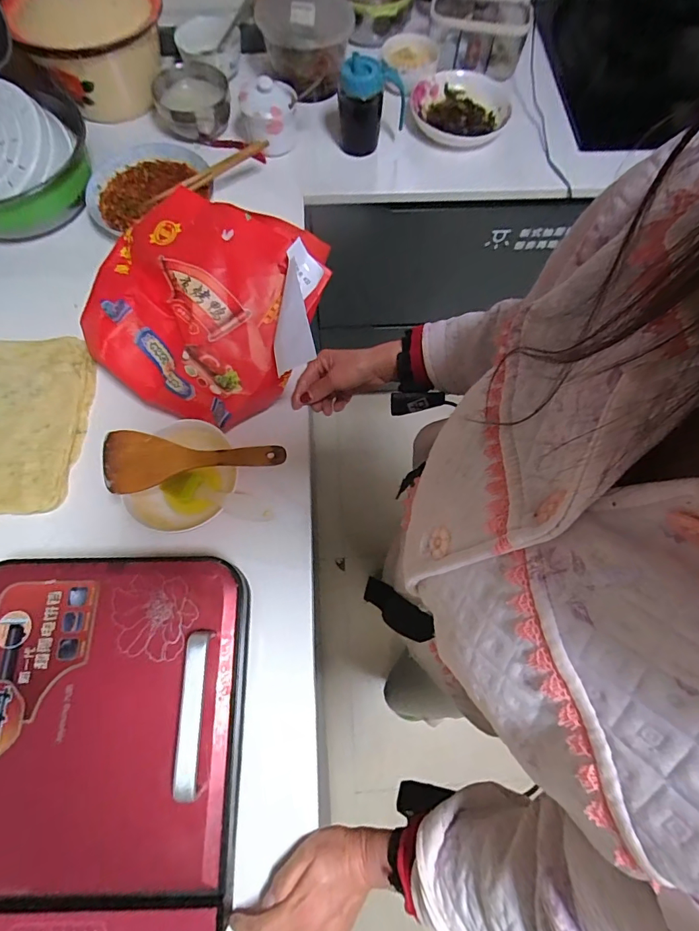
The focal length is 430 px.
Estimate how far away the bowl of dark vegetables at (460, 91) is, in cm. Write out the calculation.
Edges: (410, 107), (511, 107)
Actual size ≈ 18.6 cm
Size in pixels = 511 - 410 = 101 px
Depth = focal length · actual size / size in pixels = 430 · 18.6 / 101 = 79.2 cm
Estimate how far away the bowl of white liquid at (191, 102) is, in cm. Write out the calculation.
Edges: (192, 61), (192, 142)
Actual size ≈ 14.5 cm
Size in pixels = 142 - 61 = 81 px
Depth = focal length · actual size / size in pixels = 430 · 14.5 / 81 = 77.0 cm
